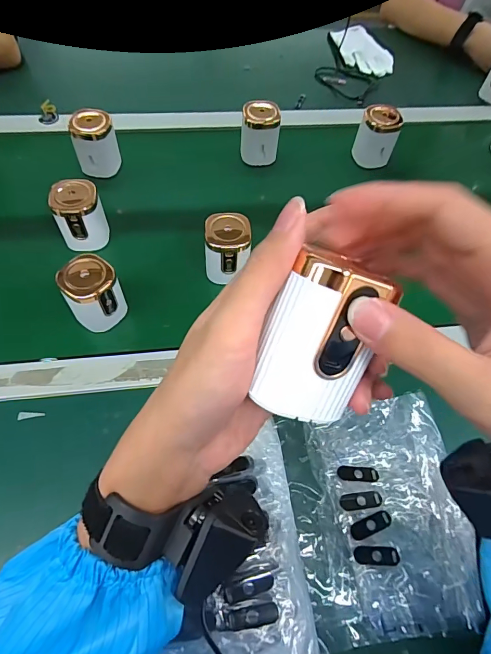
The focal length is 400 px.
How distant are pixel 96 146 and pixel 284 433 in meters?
0.465

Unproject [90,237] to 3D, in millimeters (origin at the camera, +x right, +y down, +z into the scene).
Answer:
(-196, -113, 509)

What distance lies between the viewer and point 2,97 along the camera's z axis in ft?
2.471

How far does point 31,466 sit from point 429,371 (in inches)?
15.45

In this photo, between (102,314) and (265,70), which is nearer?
(102,314)

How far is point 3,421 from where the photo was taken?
1.344 feet

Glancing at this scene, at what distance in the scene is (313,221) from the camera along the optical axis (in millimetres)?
220

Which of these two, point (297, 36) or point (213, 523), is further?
point (297, 36)

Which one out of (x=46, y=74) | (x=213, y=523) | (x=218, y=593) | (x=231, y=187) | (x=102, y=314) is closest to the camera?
(x=213, y=523)

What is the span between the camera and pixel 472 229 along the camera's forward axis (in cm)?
16.6

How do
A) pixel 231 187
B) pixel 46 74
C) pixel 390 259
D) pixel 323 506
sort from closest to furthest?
pixel 390 259
pixel 323 506
pixel 231 187
pixel 46 74

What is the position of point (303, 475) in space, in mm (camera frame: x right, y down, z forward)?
(56, 144, 391)

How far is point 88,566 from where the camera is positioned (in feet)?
0.679

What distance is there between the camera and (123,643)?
208 mm

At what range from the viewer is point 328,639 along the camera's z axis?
1.064ft

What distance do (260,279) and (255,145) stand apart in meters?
0.506

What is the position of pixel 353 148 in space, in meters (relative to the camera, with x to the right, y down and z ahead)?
(0.174, -0.287, 0.647)

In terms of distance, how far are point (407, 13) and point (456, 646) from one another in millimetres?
1109

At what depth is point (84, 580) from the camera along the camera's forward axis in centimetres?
20.6

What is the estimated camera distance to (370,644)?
0.325 metres

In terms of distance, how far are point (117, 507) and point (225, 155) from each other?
0.586 metres

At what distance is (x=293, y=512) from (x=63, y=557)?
0.214m

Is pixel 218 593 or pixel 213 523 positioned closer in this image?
pixel 213 523
